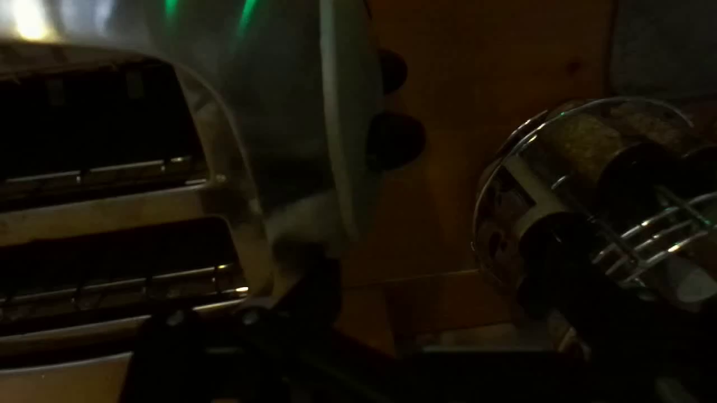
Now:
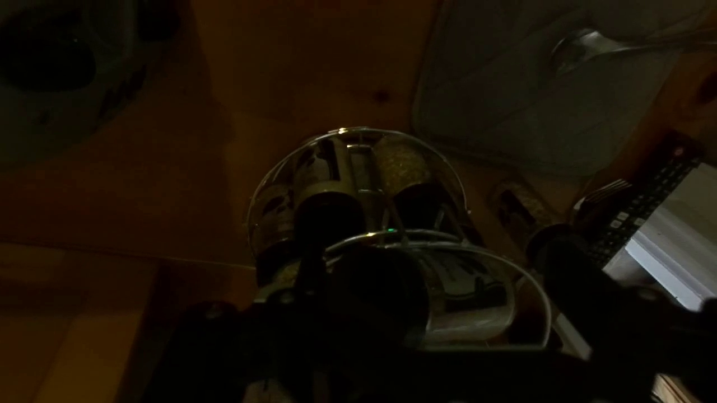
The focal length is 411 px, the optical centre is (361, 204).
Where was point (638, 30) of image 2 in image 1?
out of view
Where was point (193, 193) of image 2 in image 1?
[403, 219]
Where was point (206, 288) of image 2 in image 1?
[425, 301]
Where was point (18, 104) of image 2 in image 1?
[374, 190]
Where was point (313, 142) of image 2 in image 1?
[511, 137]
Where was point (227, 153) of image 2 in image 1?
[429, 172]
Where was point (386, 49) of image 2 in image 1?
[571, 19]
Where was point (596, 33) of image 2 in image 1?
out of view
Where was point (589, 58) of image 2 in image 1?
out of view
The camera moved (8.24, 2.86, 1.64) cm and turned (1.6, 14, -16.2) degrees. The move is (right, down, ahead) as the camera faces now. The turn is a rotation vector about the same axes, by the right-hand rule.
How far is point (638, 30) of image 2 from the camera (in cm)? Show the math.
Same point in image 1: out of view, so can't triangulate
Depth by eye ≈ 31.1 cm
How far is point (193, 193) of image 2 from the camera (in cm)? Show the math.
Same point in image 1: (403, 219)
Lens distortion: small
Corrected for the turn = (403, 219) rotated by (-1.6, -14, 16.2) degrees = (296, 228)
Shift in x = 296 − 193 = 103 px
Pixels from centre = 296 − 361 = -65 px
Depth = (focal length × move right − pixels from centre × move ahead) ÷ shift = (411 × 8.24 − (-65) × 1.64) ÷ 103 = (3386.64 − (-106.6)) ÷ 103 = 3493.24 ÷ 103 = 33.9 cm
